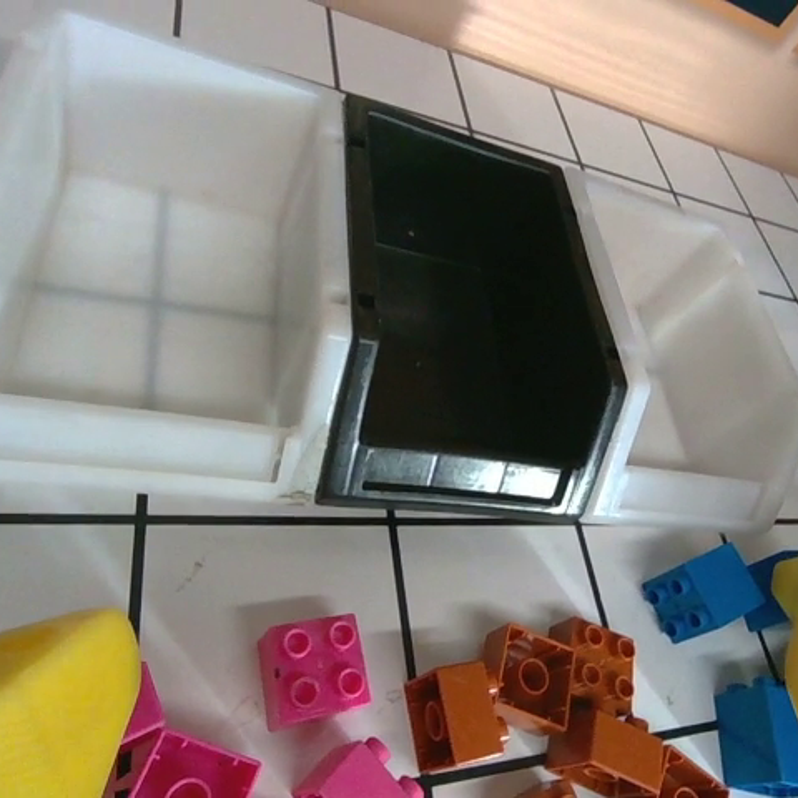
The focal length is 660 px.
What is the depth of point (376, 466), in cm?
25.0
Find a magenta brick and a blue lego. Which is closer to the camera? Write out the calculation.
Magenta brick: at (311, 660), depth ≈ 22.2 cm
Blue lego: at (710, 591), depth ≈ 30.1 cm
Comparison: 22.2 < 30.1
Answer: magenta brick
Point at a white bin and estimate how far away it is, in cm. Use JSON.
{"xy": [138, 320], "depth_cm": 28.1}
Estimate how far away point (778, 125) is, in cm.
65.8
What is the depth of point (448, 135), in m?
0.320
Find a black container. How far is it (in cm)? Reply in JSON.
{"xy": [484, 386], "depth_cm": 34.6}
